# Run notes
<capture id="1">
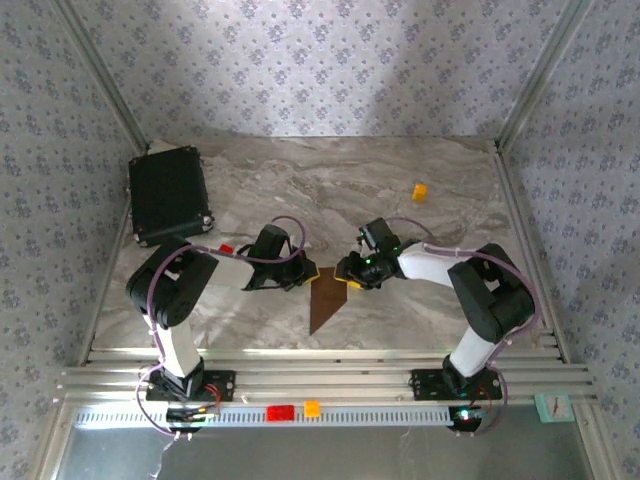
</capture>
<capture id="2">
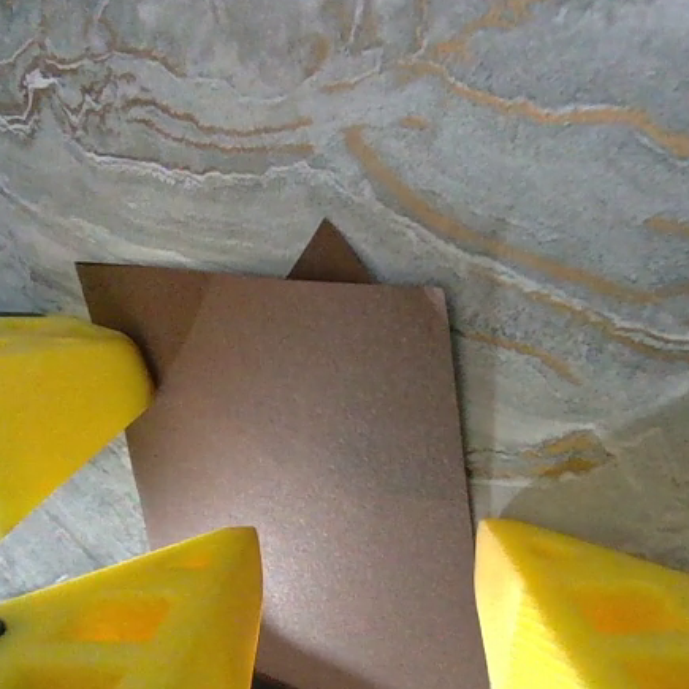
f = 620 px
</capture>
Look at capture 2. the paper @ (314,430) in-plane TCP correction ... Left by 9 millimeters; up by 9 millimeters
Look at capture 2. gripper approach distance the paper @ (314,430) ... 19 millimeters
